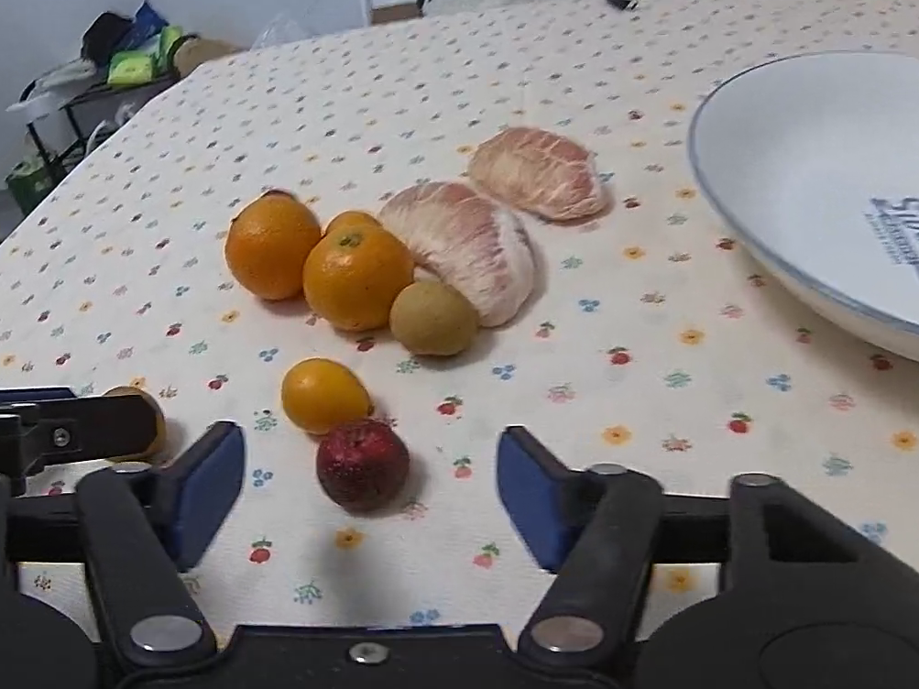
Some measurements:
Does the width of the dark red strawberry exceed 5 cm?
no

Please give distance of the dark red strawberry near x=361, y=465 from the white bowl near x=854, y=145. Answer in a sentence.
It comes to 25.2 cm.

